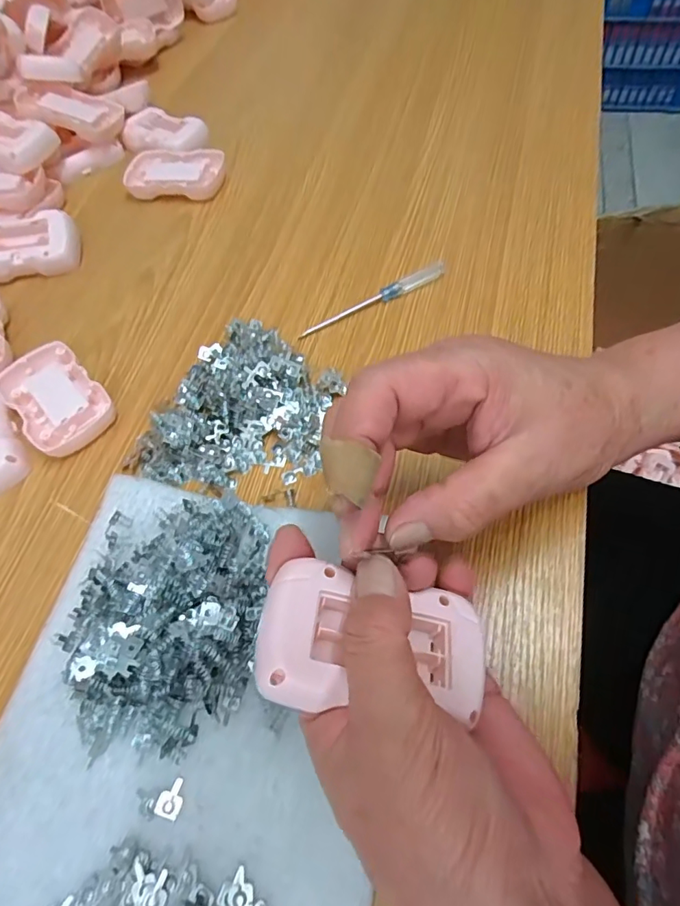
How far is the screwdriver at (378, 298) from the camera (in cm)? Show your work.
Edges: (298, 337), (444, 269)
Physical span across the view ≈ 11.9 cm
Span in the image = √((444 − 298)² + (337 − 269)²) = 161 px
Focal length ≈ 510 px
Distance = focal length × physical span / span in the image = 510 × 11.9 / 161 = 37.7 cm
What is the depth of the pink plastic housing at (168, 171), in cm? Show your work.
Edges: (123, 175), (225, 175)
Physical span across the view ≈ 9.2 cm
Span in the image = 225 − 123 = 102 px
Distance = focal length × physical span / span in the image = 510 × 9.2 / 102 = 46.0 cm
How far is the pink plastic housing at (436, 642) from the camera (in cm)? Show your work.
Edges: (257, 628), (484, 660)
Physical span across the view ≈ 8.6 cm
Span in the image = √((484 − 257)² + (660 − 628)²) = 229 px
Distance = focal length × physical span / span in the image = 510 × 8.6 / 229 = 19.2 cm
